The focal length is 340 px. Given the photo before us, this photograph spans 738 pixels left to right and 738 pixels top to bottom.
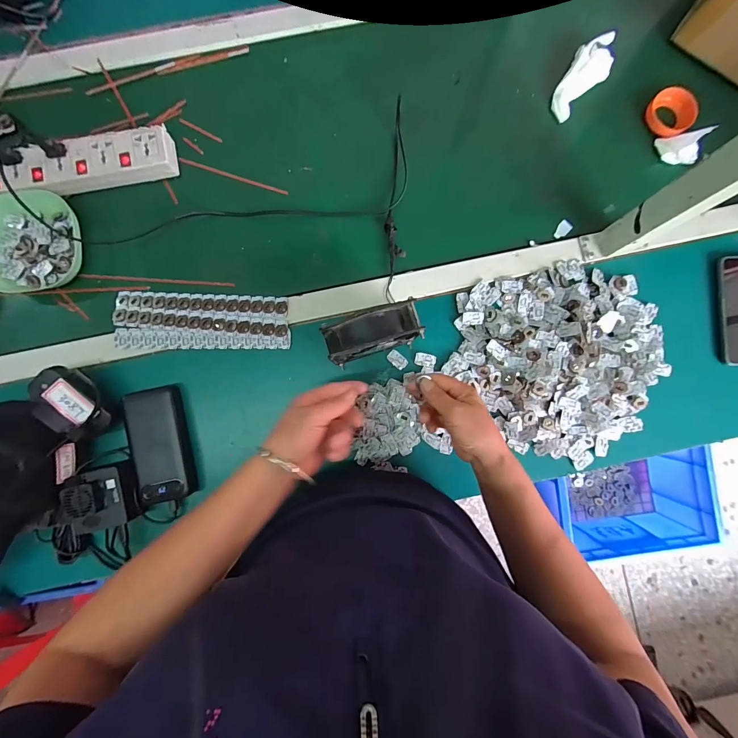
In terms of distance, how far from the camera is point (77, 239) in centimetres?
49.0

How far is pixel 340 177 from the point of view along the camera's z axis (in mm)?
515

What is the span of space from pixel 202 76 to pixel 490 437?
664mm

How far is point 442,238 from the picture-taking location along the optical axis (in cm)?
65.8

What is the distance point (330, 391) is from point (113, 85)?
57.5 cm

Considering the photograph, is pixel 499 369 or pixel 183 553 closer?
pixel 183 553

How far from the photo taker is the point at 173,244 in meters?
0.498

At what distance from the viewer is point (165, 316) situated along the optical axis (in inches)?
19.48

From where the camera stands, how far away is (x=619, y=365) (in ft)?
1.578

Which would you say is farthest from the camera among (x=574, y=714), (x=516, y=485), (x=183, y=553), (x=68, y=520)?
(x=68, y=520)

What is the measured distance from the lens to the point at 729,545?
1206 mm

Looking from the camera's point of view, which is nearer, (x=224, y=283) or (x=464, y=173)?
(x=224, y=283)

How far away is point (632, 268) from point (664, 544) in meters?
0.521

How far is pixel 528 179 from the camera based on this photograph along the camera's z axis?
569 millimetres

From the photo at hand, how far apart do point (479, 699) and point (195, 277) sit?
0.549m

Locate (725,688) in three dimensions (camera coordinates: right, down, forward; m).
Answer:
(1.193, 1.070, 1.135)

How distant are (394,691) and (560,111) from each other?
0.704 meters

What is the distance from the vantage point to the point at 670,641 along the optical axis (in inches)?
46.31

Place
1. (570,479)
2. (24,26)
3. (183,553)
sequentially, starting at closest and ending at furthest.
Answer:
(183,553), (24,26), (570,479)

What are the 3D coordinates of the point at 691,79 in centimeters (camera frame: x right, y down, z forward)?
(48.5, -43.5, 50.9)

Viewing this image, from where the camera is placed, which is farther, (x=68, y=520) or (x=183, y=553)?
(x=68, y=520)

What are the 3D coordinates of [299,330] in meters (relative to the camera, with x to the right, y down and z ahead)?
(-0.103, -0.057, 0.501)

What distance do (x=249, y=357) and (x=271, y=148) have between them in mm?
324
